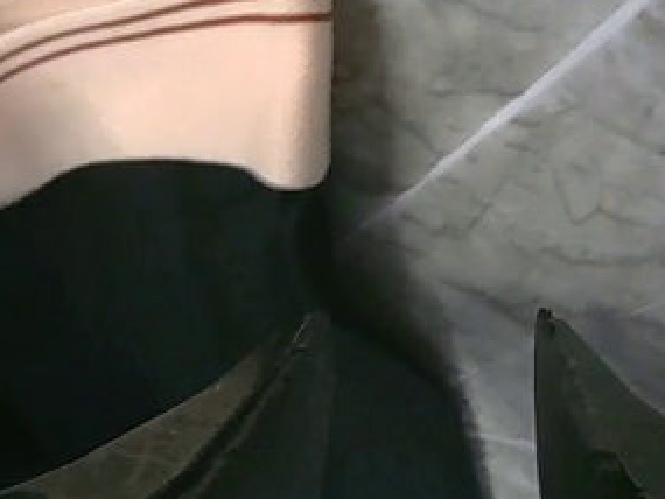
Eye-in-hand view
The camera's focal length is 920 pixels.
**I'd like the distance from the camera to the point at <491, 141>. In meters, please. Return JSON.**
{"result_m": 0.144}

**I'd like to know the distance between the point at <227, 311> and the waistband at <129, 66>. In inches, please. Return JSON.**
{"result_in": 2.0}

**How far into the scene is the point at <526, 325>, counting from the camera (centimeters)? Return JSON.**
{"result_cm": 15.7}

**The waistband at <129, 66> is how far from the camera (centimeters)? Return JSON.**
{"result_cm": 17.5}

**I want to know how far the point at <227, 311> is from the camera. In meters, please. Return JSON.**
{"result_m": 0.192}

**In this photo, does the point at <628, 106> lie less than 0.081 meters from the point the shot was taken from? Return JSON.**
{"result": false}

